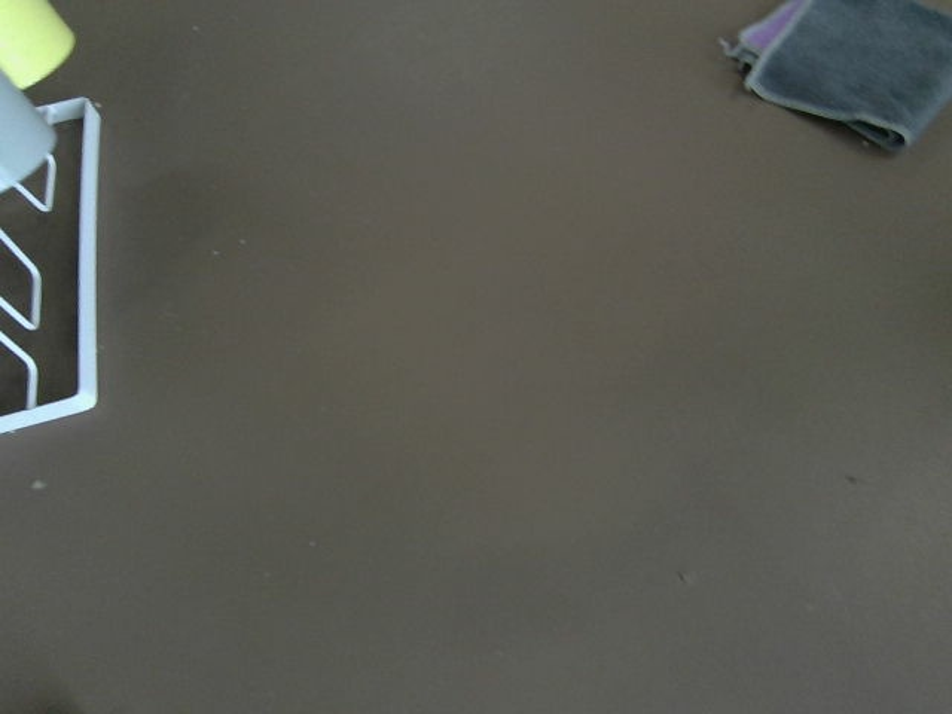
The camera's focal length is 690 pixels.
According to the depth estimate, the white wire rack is 36.4 cm from the camera.
